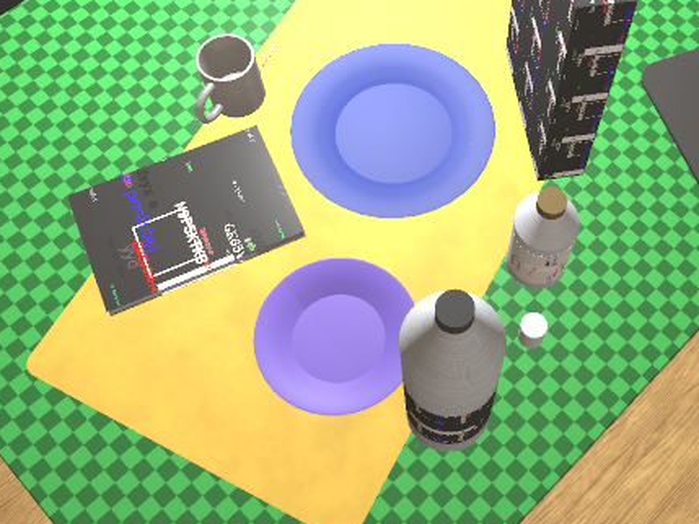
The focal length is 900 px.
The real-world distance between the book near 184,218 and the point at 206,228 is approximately 2.8 centimetres.
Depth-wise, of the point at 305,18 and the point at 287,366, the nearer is the point at 287,366.
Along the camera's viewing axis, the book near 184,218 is 104.3 centimetres out.
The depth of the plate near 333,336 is 98.4 centimetres.
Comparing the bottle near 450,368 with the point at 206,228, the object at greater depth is the point at 206,228.
